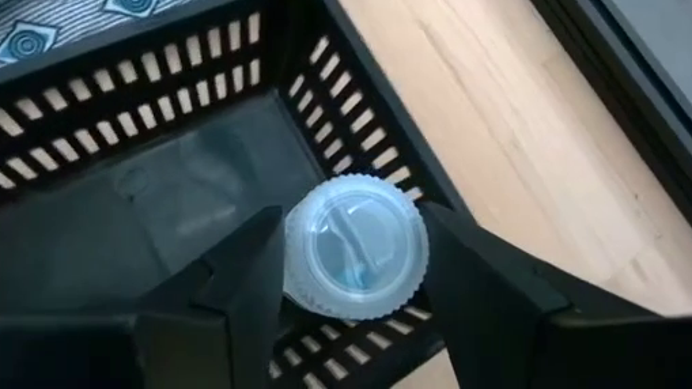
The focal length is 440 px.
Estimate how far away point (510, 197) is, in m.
0.183
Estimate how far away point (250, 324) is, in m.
0.070
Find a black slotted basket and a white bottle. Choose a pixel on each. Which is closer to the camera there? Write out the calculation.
Black slotted basket: at (75, 158), depth ≈ 15.1 cm
White bottle: at (355, 245), depth ≈ 9.6 cm
Comparison: 9.6 < 15.1
Answer: white bottle
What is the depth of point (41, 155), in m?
0.141
